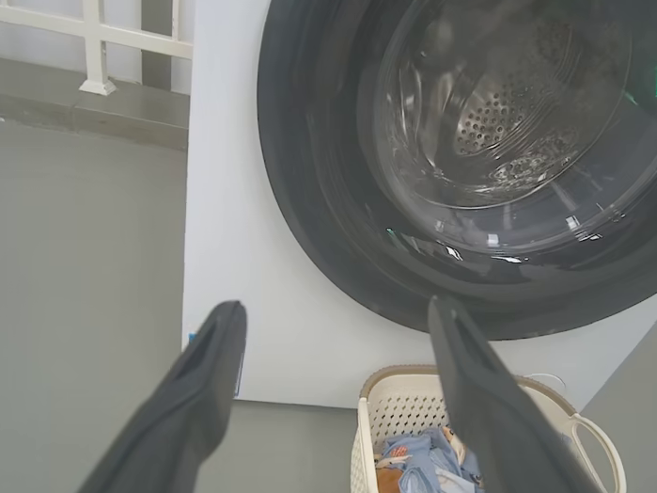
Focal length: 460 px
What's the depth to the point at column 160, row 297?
~73.4cm
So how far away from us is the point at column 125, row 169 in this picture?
~102.1cm
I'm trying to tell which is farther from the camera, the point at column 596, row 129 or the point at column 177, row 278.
the point at column 177, row 278
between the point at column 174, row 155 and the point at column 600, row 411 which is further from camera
the point at column 174, row 155
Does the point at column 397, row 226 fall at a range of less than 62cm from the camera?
yes
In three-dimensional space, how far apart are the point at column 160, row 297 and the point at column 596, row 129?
~63.2cm
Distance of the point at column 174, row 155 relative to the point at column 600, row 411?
~100.6cm
